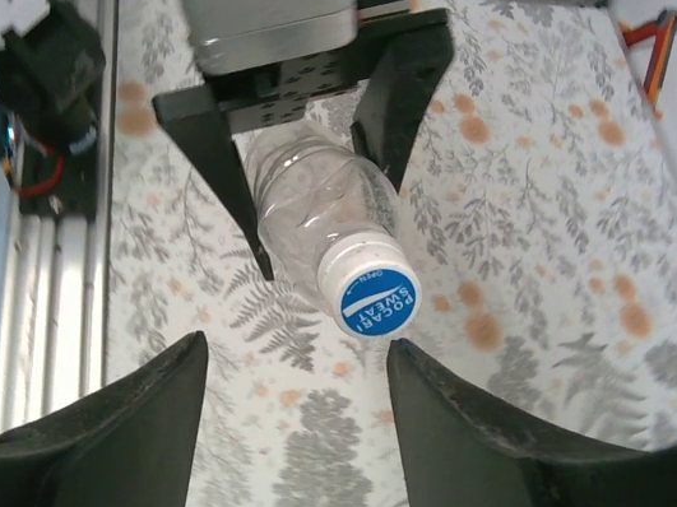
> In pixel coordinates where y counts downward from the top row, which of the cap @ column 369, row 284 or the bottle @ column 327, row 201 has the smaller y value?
The bottle
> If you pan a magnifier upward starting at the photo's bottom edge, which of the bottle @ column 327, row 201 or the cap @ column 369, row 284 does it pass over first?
The cap
